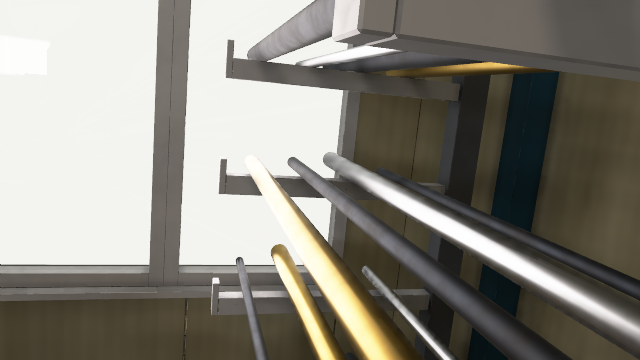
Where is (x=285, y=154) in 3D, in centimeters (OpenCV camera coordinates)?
(-37.8, -27.9, 510.8)

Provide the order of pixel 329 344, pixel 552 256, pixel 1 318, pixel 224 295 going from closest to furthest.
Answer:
pixel 552 256
pixel 329 344
pixel 224 295
pixel 1 318

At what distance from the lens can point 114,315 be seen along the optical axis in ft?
6.54

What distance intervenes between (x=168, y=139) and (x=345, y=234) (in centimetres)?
89.5

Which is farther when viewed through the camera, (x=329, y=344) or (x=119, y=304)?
(x=119, y=304)

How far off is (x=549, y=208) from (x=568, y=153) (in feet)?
0.88

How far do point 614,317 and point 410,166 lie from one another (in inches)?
66.22

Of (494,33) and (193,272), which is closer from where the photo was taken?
(494,33)

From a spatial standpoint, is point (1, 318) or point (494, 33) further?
point (1, 318)

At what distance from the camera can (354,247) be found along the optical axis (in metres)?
2.21

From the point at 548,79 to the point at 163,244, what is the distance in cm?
186.5

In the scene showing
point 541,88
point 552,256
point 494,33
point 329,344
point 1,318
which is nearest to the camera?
point 494,33

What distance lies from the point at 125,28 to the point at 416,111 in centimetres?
347.6

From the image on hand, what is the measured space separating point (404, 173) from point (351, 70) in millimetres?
798

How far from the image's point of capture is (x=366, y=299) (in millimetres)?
501

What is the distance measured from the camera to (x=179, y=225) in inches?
77.89

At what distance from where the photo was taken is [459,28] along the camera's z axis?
24.1 cm

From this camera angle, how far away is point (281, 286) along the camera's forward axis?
2127 mm

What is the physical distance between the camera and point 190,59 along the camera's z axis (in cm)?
468.3

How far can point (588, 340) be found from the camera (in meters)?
1.92

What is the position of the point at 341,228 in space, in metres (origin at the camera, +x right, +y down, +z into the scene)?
(0.100, 0.225, 2.166)

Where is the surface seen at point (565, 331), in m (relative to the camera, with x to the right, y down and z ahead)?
(1.071, 0.661, 2.035)

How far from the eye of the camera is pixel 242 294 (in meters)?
1.54
